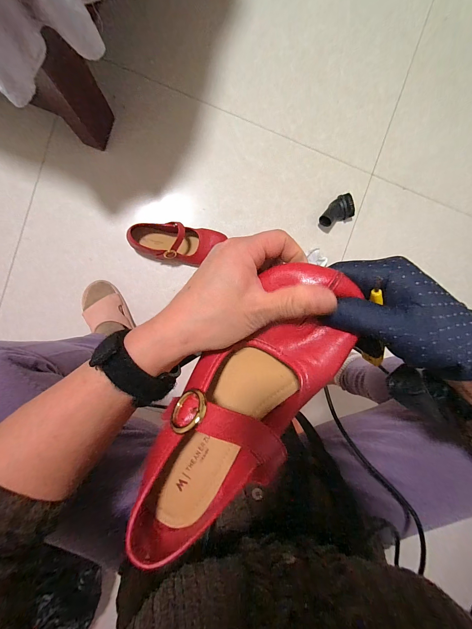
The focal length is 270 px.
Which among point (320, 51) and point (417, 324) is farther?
point (320, 51)

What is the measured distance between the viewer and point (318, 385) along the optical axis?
20.2 cm

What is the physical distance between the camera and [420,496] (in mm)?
323

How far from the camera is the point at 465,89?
0.798 metres

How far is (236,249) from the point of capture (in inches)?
7.75

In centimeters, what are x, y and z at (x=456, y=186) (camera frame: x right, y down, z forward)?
(67.1, -38.9, 82.9)

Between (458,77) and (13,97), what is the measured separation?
3.631ft

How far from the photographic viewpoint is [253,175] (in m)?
0.746

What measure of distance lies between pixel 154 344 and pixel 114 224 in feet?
2.140

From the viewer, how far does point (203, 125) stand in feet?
2.390

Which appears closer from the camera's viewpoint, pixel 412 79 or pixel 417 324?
pixel 417 324

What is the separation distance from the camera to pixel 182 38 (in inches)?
27.79

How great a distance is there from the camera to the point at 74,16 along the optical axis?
0.343 meters

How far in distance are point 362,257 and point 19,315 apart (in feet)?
3.224

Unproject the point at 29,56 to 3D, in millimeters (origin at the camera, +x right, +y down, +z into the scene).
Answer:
(-292, -367, 385)

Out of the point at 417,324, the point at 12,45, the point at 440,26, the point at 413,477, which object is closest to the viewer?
the point at 417,324

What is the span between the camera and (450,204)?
2.740 ft

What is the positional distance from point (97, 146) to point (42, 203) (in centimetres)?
20.8

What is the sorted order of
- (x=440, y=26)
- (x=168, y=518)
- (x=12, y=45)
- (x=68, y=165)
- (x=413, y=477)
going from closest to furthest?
(x=168, y=518) → (x=413, y=477) → (x=12, y=45) → (x=68, y=165) → (x=440, y=26)

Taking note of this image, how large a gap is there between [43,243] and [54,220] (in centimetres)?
6.9

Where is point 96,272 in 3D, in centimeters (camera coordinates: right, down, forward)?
(-37.8, -11.4, 73.9)

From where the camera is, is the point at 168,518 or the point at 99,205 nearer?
the point at 168,518

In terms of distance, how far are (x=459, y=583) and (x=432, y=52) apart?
141.8 centimetres
